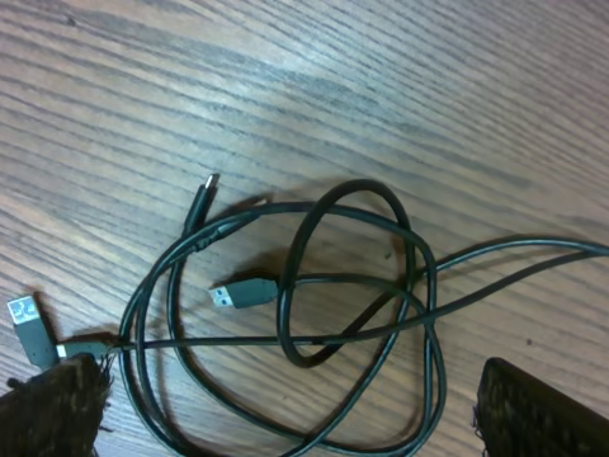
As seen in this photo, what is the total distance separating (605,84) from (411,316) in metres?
0.151

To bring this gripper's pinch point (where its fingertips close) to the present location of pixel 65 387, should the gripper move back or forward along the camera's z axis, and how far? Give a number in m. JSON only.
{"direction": "back", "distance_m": 0.017}

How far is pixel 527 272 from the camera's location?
0.224 metres

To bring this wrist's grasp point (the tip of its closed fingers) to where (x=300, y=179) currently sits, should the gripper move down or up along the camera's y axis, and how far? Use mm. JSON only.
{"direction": "up", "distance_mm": 59}

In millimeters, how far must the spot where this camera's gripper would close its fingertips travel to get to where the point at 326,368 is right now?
147

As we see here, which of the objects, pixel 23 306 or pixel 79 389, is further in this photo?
pixel 23 306

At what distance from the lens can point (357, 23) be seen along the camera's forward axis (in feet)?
0.636

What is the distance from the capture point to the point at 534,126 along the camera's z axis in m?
0.207

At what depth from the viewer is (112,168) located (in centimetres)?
20.6

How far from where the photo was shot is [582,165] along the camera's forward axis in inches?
8.36

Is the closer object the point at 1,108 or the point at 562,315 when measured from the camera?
the point at 1,108

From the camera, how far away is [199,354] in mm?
230

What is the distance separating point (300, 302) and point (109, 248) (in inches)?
4.14

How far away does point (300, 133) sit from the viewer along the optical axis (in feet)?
0.671

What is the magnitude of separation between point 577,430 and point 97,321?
0.738 ft

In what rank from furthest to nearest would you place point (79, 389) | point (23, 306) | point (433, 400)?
point (433, 400) → point (23, 306) → point (79, 389)

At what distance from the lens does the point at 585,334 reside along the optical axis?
0.234 metres

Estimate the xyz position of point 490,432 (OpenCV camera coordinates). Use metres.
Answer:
(0.040, 0.044, 0.089)

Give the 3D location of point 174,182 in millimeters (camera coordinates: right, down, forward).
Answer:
(-66, -24, 208)

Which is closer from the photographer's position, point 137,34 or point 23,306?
point 137,34

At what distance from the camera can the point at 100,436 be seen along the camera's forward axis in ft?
0.790

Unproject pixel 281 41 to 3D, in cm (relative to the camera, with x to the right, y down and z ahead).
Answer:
(-1.1, -8.9, 19.5)

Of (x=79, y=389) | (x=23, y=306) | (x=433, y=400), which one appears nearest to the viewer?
(x=79, y=389)

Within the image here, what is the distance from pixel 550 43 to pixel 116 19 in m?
0.208

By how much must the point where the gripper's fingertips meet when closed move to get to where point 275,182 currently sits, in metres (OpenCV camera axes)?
(-0.013, -0.058, 0.115)

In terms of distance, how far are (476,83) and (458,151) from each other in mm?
34
